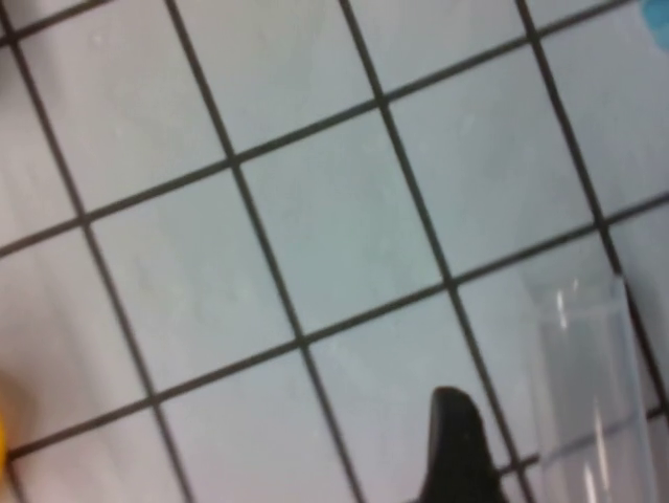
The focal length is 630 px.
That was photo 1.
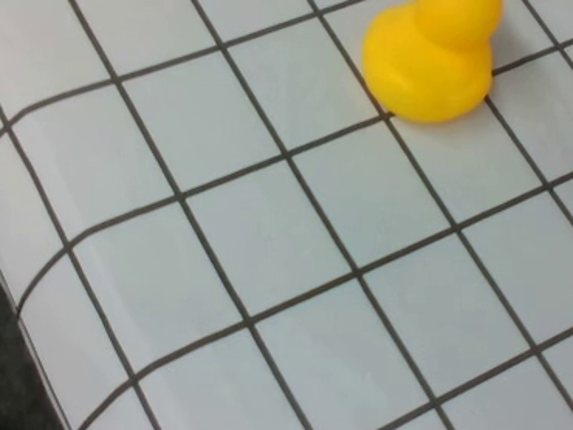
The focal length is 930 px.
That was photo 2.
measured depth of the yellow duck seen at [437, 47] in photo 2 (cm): 38.2
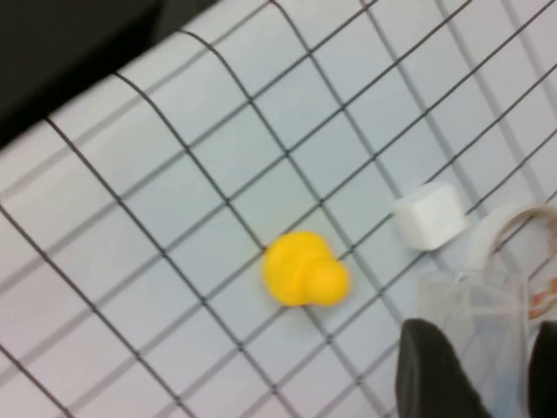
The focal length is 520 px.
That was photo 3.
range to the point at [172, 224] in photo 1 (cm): 22.8
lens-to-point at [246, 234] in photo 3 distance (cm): 39.7
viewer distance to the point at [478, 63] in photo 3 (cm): 46.1
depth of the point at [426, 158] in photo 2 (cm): 39.9
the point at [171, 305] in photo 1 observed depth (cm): 22.8
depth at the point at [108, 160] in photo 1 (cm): 22.8
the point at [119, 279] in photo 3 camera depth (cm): 36.5
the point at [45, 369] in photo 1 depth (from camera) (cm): 22.7
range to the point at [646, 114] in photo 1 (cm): 22.9
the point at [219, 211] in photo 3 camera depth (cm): 38.7
